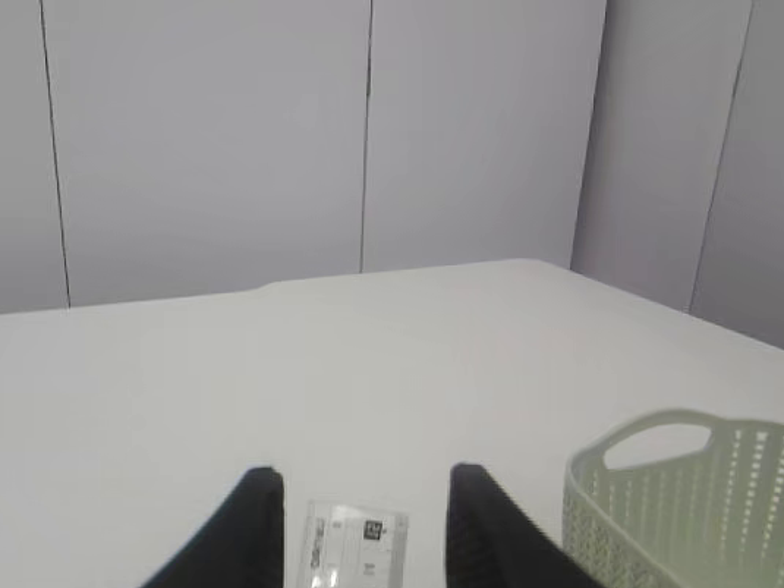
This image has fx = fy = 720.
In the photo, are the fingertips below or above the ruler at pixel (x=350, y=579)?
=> The fingertips appear above the ruler at pixel (x=350, y=579) in the photo.
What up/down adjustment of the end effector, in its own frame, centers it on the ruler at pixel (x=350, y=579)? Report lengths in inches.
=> The gripper should go 2.3 inches down.
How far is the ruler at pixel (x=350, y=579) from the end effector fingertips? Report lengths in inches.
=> 3.1 inches away.
